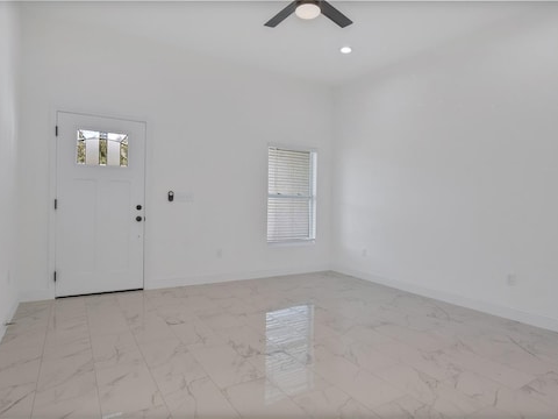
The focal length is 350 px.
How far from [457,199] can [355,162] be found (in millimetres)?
1767

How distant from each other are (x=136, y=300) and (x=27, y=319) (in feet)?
3.27

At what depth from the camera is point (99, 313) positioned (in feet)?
11.6

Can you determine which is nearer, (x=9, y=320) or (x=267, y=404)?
(x=267, y=404)

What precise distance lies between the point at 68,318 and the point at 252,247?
8.24 feet

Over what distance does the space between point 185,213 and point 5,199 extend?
6.51 ft

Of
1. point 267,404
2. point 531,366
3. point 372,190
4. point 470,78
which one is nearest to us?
point 267,404

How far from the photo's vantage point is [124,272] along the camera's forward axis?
14.3 feet

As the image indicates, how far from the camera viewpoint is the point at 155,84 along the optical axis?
14.7 ft

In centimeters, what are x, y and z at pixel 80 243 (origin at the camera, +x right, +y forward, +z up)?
(-226, 411, -39)

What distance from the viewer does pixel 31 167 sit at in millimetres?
3867

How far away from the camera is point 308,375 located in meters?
2.33

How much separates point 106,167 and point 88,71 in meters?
1.09

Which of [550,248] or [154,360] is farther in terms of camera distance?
[550,248]

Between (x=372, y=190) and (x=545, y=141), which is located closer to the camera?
(x=545, y=141)

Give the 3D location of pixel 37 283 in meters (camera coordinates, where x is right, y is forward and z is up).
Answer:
(-2.60, 3.90, -0.80)

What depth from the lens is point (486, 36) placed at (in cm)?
381

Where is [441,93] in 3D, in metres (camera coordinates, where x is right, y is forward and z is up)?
(1.97, 4.25, 1.40)

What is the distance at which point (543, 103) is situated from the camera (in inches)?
131

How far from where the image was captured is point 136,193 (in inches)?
173

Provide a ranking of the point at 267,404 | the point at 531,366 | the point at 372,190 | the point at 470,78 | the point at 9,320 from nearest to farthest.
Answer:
the point at 267,404 < the point at 531,366 < the point at 9,320 < the point at 470,78 < the point at 372,190

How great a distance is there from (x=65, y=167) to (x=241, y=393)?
3.29m

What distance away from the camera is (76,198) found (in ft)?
13.4
